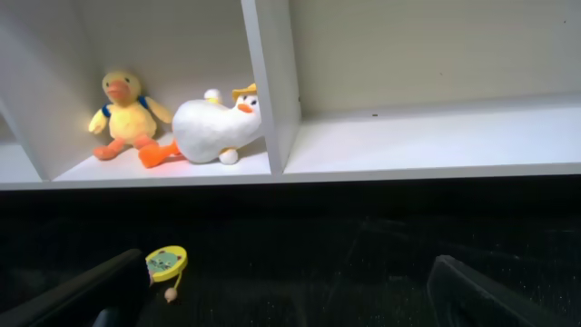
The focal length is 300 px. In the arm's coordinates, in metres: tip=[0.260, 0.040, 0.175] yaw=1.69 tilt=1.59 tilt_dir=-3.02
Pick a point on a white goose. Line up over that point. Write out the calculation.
White goose: at (218, 127)
Where the gripper would land: below the picture
Gap right in the picture ~ -0.094 m
Gap up in the picture ~ 0.255 m
Picture right, in the arm's axes = (cos(yaw), sin(yaw)) = (cos(1.69), sin(1.69)) = (-0.119, 0.993)
Picture up, in the arm's axes = (-sin(yaw), cos(yaw)) = (-0.993, -0.119)
Move = gap right * picture right + gap up * picture up = -0.094 * (-0.119, 0.993) + 0.255 * (-0.993, -0.119) = (-0.242, -0.124) m
New position = tip + move = (0.260, 0.040) + (-0.242, -0.124) = (0.018, -0.084) m
Distance to move = sqrt((-0.242)**2 + (-0.124)**2) = 0.272 m
Already lined up (within 0.02 m)? 0.272 >= 0.02, so no
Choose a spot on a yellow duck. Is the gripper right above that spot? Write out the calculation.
Yellow duck: at (123, 114)
Where the gripper would land: below the picture
Gap right in the picture ~ -0.247 m
Gap up in the picture ~ 0.327 m
Picture right, in the arm's axes = (cos(yaw), sin(yaw)) = (cos(1.69), sin(1.69)) = (-0.119, 0.993)
Picture up, in the arm's axes = (-sin(yaw), cos(yaw)) = (-0.993, -0.119)
Move = gap right * picture right + gap up * picture up = -0.247 * (-0.119, 0.993) + 0.327 * (-0.993, -0.119) = (-0.295, -0.284) m
New position = tip + move = (0.260, 0.040) + (-0.295, -0.284) = (-0.035, -0.244) m
Distance to move = sqrt((-0.295)**2 + (-0.284)**2) = 0.409 m
Lined up (within 0.02 m)? 0.409 >= 0.02, so no
